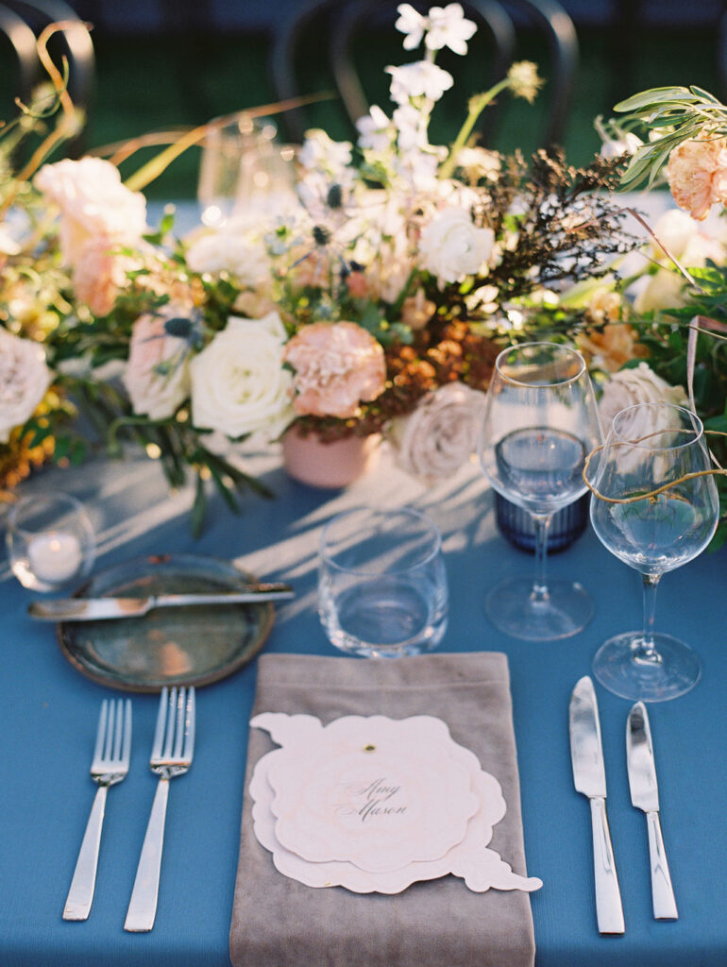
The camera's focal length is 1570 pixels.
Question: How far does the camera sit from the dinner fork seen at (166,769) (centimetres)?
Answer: 111.3 cm

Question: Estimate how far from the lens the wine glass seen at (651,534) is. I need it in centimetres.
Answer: 110.0 cm

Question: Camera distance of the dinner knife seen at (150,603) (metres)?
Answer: 1.250 m

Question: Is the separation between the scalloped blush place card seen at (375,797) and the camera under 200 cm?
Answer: Yes

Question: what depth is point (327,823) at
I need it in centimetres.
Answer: 105.3 cm

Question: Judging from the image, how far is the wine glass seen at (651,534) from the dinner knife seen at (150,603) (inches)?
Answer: 16.0 in

